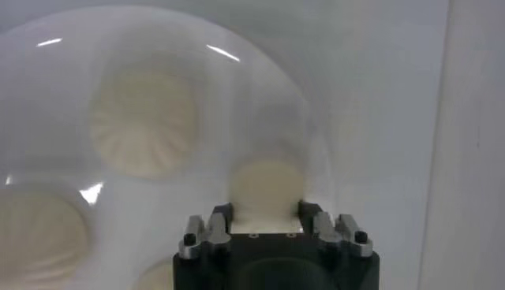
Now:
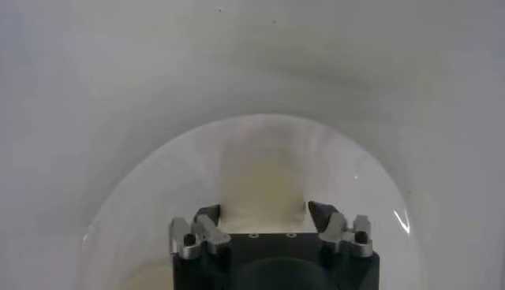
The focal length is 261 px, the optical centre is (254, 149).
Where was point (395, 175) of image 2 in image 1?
[312, 95]
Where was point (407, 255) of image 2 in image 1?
[325, 182]
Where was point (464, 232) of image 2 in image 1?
[389, 159]
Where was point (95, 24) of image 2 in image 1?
out of view
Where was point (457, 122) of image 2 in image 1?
[381, 39]
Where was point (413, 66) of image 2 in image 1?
out of view
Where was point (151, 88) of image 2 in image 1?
out of view
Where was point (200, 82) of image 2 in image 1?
out of view
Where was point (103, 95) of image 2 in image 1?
out of view
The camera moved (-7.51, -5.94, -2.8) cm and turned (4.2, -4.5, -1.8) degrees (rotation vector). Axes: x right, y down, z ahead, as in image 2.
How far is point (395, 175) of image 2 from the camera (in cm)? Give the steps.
Same point in image 1: (312, 95)
Lens distortion: small
Corrected for the turn = (312, 95) rotated by (-4.2, 4.5, 1.8) degrees = (334, 116)
Shift in x = 334 - 395 = -61 px
Pixels from centre = 334 - 254 = 80 px
Depth = (focal length * move right - pixels from centre * move ahead) / shift = (261 * (-7.51) - 80 * (-2.8)) / (-61) = (-1960.11 - (-224)) / (-61) = -1736.11 / (-61) = 28.5 cm
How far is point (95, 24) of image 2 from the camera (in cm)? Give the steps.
Same point in image 1: out of view, so can't triangulate
Depth by eye ~ 21.4 cm
